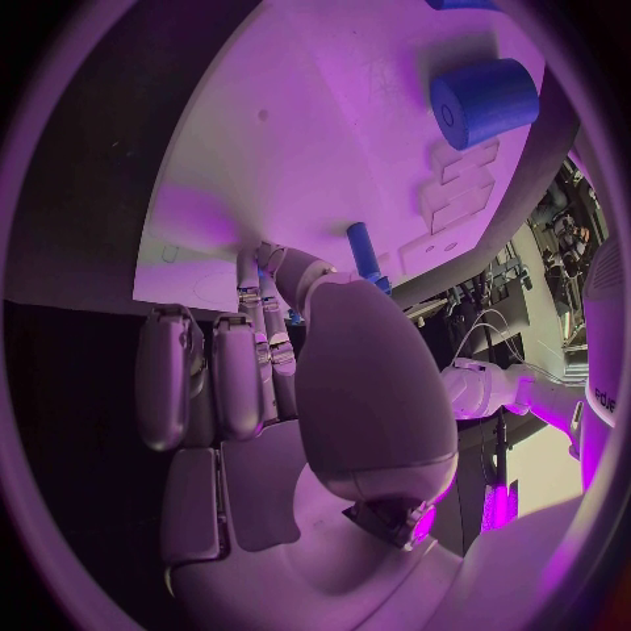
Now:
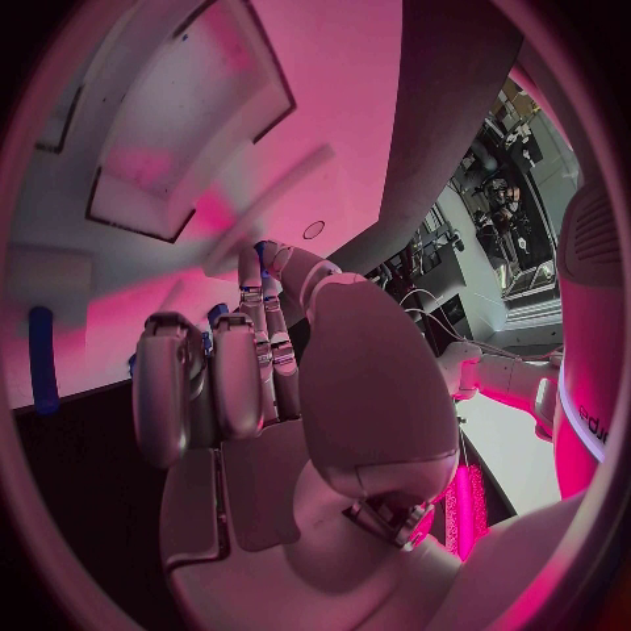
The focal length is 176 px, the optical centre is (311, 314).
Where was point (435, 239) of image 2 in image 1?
[505, 272]
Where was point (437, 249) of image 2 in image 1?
[505, 282]
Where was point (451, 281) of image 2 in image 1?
[516, 318]
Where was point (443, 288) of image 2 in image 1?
[508, 323]
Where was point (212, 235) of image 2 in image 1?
[418, 235]
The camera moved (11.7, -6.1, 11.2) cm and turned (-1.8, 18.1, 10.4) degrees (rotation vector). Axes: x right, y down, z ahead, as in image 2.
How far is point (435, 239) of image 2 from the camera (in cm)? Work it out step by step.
In image 1: (505, 272)
Lens distortion: too large to triangulate
Depth by eye ≈ 124.9 cm
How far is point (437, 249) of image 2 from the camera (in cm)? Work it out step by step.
In image 1: (505, 282)
Lens distortion: too large to triangulate
Depth by eye ≈ 127.3 cm
